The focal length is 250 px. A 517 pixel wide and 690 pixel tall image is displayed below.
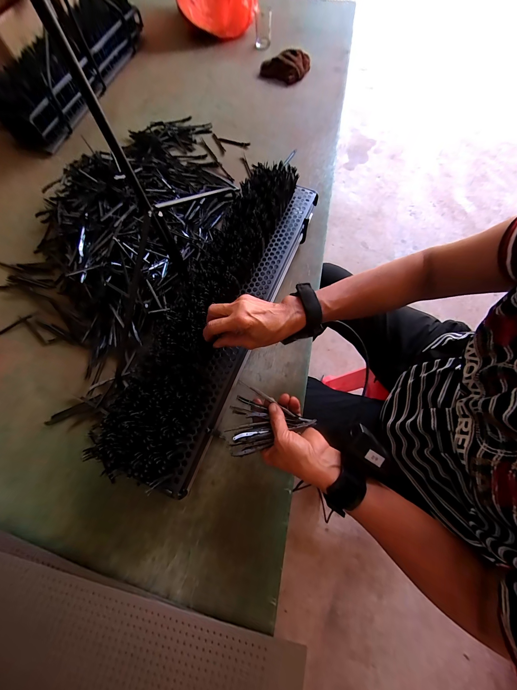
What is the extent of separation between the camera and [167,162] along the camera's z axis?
0.636 m

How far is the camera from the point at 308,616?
770 millimetres

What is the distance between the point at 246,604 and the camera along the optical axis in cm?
34.8

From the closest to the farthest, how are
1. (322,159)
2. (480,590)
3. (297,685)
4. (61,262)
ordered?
(480,590), (297,685), (61,262), (322,159)

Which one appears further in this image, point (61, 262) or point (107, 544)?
point (61, 262)

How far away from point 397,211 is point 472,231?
0.353 m

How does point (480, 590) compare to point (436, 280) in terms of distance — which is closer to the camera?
point (480, 590)

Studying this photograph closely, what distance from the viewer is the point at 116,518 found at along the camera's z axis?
394 millimetres

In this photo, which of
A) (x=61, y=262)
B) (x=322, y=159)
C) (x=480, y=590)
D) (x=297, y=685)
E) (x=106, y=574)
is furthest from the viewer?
(x=322, y=159)

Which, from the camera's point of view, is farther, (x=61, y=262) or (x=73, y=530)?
(x=61, y=262)

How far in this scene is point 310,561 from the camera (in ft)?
2.661

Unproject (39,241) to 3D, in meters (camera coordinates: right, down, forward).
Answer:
(-0.496, -0.234, 0.570)

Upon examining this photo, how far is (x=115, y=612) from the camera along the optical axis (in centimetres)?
33.9

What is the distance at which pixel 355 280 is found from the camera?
356 millimetres

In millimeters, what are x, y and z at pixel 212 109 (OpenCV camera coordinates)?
(-126, -650, 695)

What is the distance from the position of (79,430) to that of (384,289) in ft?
1.798

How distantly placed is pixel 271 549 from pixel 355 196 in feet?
4.980

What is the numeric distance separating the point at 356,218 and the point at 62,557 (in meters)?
1.530

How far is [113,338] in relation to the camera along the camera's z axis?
482 mm

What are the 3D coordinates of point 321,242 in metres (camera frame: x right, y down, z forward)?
(0.138, -0.225, 0.555)

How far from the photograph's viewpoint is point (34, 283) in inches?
21.14

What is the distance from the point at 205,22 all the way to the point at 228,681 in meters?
1.465

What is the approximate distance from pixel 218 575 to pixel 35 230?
30.42 inches
